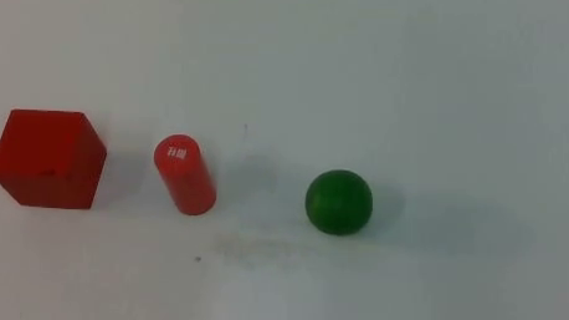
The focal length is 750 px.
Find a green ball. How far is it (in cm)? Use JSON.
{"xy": [339, 194], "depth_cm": 48.3}
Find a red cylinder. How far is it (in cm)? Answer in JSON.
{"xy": [179, 162], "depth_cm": 47.2}
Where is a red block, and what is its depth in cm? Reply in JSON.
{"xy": [50, 156], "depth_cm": 48.7}
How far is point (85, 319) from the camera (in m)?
0.48
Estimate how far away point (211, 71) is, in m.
0.58
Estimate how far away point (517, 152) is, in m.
0.54
